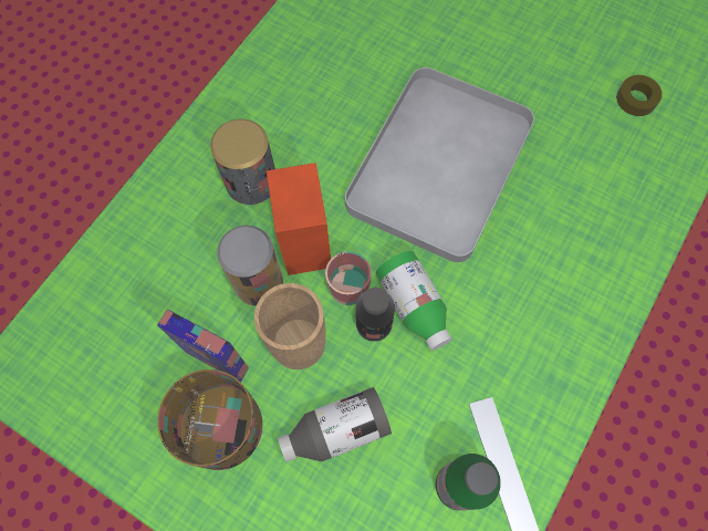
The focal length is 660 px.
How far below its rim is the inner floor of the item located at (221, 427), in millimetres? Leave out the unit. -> 87
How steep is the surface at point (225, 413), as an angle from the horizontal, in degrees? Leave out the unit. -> 0
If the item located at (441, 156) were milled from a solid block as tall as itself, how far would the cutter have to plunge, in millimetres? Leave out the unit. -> 22
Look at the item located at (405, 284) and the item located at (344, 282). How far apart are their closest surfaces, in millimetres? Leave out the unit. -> 8
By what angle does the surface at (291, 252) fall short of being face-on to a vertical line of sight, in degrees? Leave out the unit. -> 90
